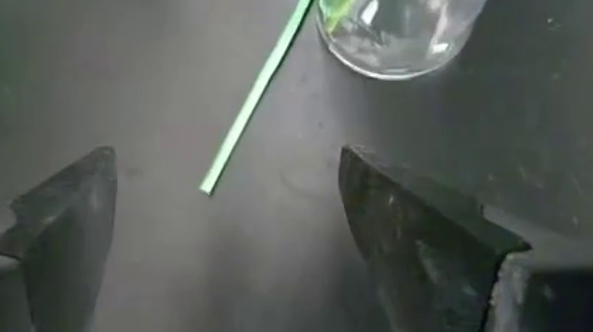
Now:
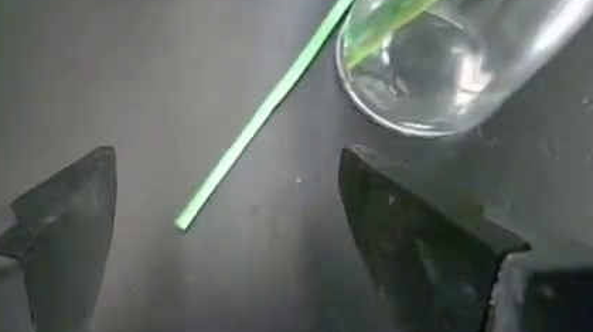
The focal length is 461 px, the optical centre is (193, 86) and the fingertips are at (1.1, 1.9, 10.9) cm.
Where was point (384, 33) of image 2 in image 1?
out of view
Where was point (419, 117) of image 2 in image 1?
[402, 63]
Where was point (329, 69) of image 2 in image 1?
[314, 35]
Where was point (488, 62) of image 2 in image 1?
[453, 3]
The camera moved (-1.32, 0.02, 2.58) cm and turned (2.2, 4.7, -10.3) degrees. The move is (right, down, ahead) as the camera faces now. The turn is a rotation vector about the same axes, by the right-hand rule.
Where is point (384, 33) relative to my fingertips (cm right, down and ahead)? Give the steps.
In image 1: out of view, so can't triangulate
Depth ≈ 14.6 cm
Right of the camera = (x - centre x) × depth / focal length = (384 - 193) × 14.6 / 461 = 6.0 cm
Down from the camera = (y - centre y) × depth / focal length = (33 - 86) × 14.6 / 461 = -1.7 cm
Offset = (right, down, depth) - fingertips = (6.0, -1.7, 14.6) - (1.1, 1.9, 10.9) = (4.9, -3.6, 3.7) cm
Between the fingers? no
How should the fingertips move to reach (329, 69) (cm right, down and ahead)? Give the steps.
In image 1: (314, 35)
Lens distortion: small
Without the rotation = (314, 35) rotated by (-2.2, -4.7, 10.3) degrees = (280, 72)
Shift in x = 280 - 329 = -49 px
Pixels from centre = 280 - 193 = 87 px
Depth = (focal length × move right - pixels from centre × move ahead) / shift = (461 × (-1.32) - 87 × 2.58) / (-49) = (-608.52 - 224.46) / (-49) = -832.98 / (-49) = 17.0 cm
Right of the camera = (x - centre x) × depth / focal length = (329 - 193) × 17.0 / 461 = 5.0 cm
Down from the camera = (y - centre y) × depth / focal length = (69 - 86) × 17.0 / 461 = -0.6 cm
Offset = (right, down, depth) - fingertips = (5.0, -0.6, 17.0) - (1.1, 1.9, 10.9) = (3.9, -2.5, 6.1) cm
Between the fingers? no
